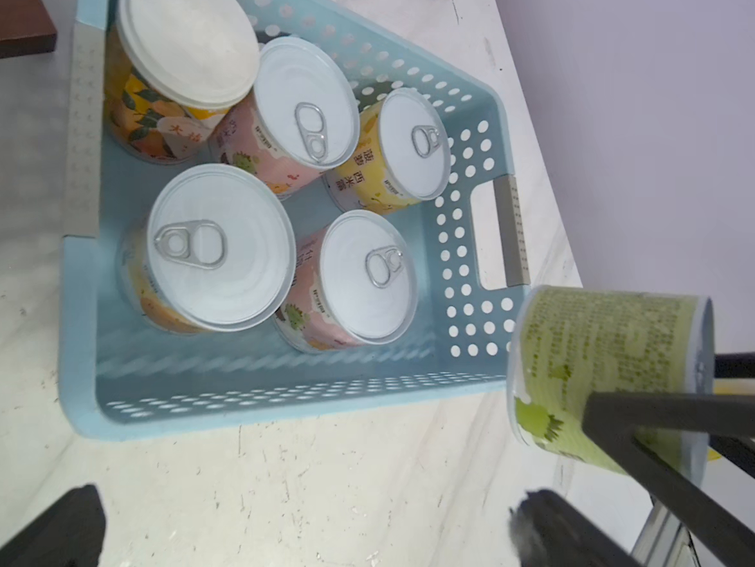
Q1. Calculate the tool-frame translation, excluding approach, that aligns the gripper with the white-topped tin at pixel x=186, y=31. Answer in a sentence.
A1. Aligning the claw with the white-topped tin at pixel x=186, y=31 in the gripper's own frame takes 2.3 inches left and 3.5 inches up.

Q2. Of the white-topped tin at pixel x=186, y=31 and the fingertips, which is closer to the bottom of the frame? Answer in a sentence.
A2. The fingertips are nearer the bottom of the frame than the white-topped tin at pixel x=186, y=31.

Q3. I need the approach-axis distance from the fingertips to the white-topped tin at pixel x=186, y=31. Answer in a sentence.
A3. To be level with the white-topped tin at pixel x=186, y=31, the gripper must still advance 6.3 inches.

